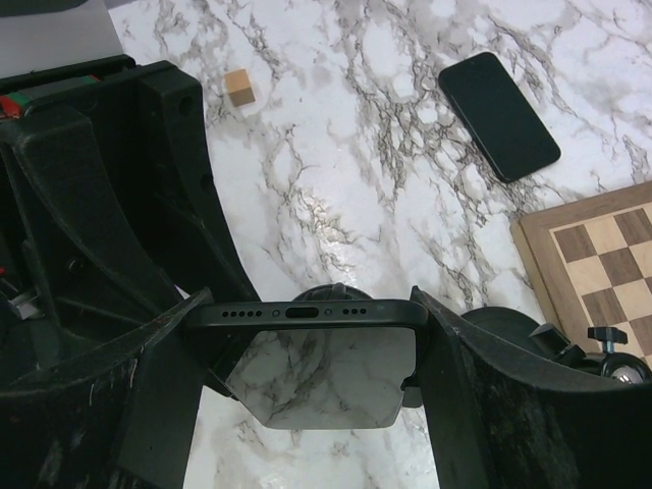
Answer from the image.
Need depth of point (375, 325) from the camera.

103 mm

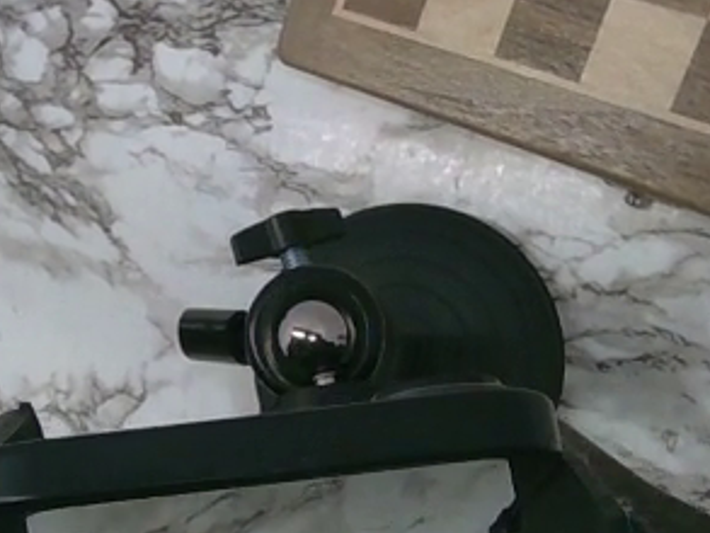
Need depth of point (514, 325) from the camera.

334 mm

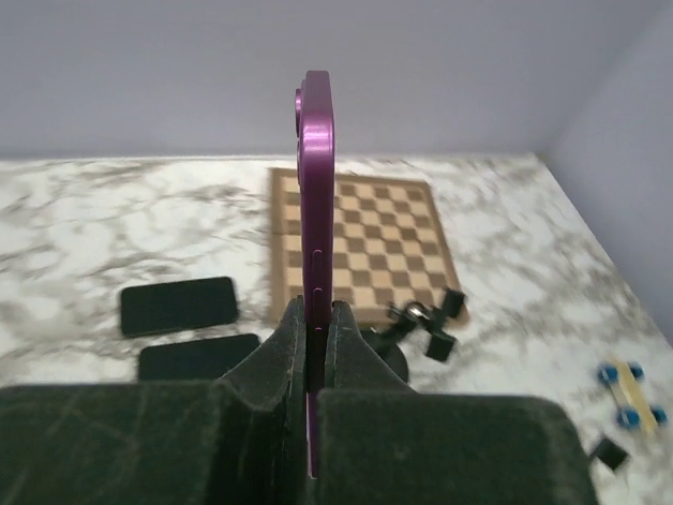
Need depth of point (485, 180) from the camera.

857 mm

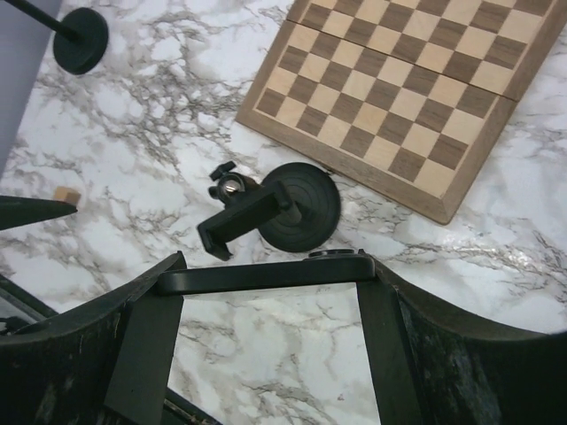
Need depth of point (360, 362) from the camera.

399 mm

